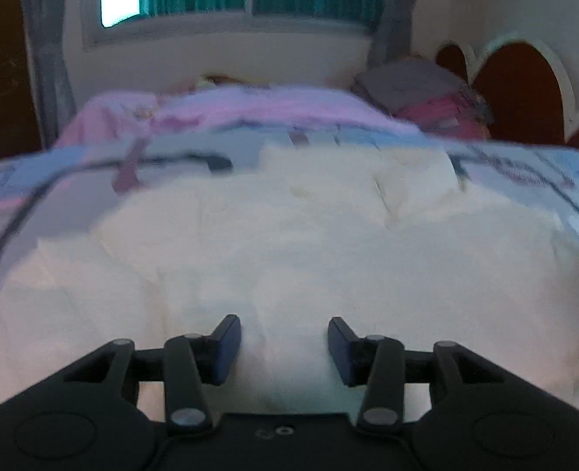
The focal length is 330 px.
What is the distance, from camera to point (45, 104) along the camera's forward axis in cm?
124.9

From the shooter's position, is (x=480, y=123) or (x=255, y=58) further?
(x=255, y=58)

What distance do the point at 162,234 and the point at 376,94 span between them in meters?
1.422

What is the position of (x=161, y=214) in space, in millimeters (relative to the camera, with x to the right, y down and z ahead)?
(-105, -18, 255)

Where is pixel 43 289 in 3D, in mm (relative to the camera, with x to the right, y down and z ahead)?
(-176, 37, 185)

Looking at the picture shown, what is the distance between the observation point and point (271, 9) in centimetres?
144.0

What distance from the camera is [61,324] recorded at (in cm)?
16.3

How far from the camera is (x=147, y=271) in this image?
0.211 metres

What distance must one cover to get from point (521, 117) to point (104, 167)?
5.150ft

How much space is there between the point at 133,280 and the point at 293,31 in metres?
1.733

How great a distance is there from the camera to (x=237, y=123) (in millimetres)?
578

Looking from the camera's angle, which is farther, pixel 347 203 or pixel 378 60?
pixel 378 60

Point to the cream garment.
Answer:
(293,247)

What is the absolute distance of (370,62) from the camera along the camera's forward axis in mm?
1673

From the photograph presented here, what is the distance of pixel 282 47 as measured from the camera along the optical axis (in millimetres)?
1548

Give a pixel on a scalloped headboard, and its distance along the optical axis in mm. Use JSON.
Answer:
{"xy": [525, 88], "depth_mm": 1090}

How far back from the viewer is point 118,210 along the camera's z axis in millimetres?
255

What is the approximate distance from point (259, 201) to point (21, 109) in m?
1.883

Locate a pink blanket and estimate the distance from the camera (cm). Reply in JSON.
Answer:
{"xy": [249, 106], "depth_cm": 62.6}
